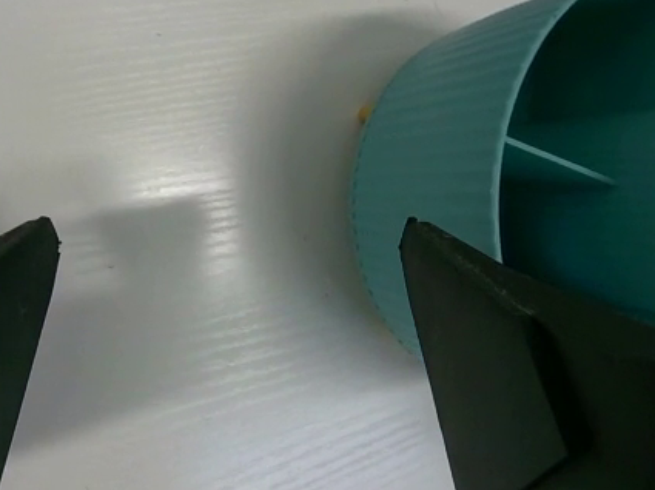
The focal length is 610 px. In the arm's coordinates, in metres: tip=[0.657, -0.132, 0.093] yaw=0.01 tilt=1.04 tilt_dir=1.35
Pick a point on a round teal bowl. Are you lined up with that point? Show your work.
Round teal bowl: pixel (554, 133)
Where the gripper would land if lowered vertically: (163, 234)
Error right in the picture ≈ 0.118 m
Error up in the picture ≈ 0.032 m
Picture right, in the arm's axes = (cos(yaw), sin(yaw)) = (cos(0.01), sin(0.01)) = (1.000, 0.010)
Picture up, in the arm's axes = (-sin(yaw), cos(yaw)) = (-0.010, 1.000)
Move = error right · picture right + error up · picture up = 0.118 · (1.000, 0.010) + 0.032 · (-0.010, 1.000) = (0.118, 0.033) m
Target = tip + move = (0.657, -0.132) + (0.118, 0.033) = (0.775, -0.099) m
Length of the move = √(0.118² + 0.033²) = 0.123 m
Lined up (within 0.02 m)? 0.123 ≥ 0.02, so no
